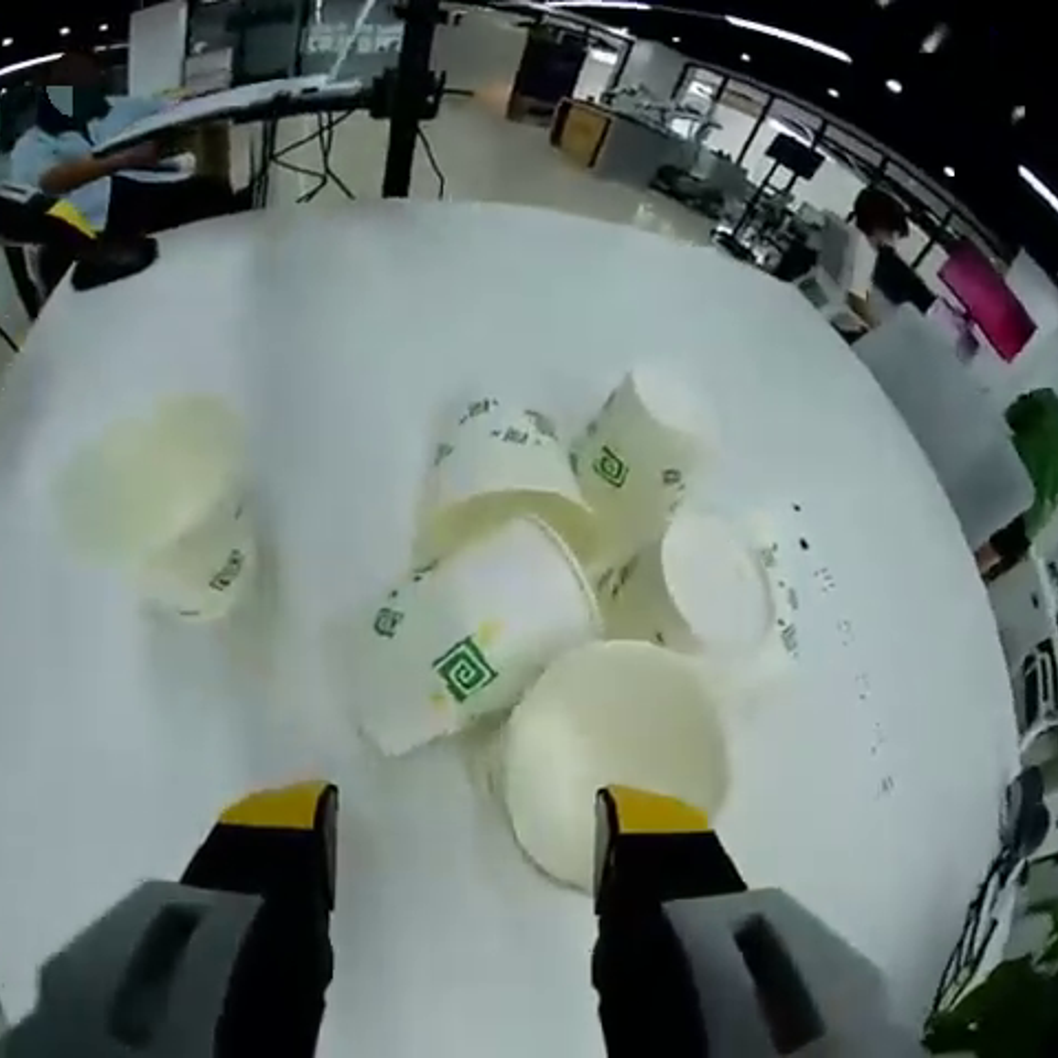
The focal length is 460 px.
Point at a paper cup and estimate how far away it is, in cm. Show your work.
Position in the image: (472, 627)
Endpoints: (428, 567), (502, 708)
Apparent size = sqrt((502 - 428)^2 + (708 - 567)^2) = 159 px
Physical size: about 5.4 cm
Distance = focal length * physical size / apparent size = 460 * 5.4 / 159 = 15.6 cm
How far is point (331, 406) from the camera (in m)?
0.246
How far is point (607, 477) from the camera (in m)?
0.208
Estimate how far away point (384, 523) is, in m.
0.220
